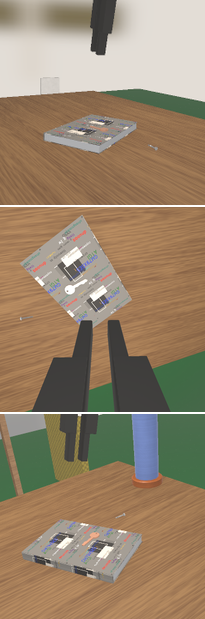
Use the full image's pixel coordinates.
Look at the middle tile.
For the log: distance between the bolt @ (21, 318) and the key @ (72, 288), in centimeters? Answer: 13.6 centimeters
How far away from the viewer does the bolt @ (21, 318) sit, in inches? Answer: 12.0 inches
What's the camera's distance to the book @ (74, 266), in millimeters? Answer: 275 millimeters
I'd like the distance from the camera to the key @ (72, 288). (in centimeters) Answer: 28.9 centimeters
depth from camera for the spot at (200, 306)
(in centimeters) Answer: 44.4 centimeters
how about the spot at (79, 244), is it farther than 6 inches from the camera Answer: yep
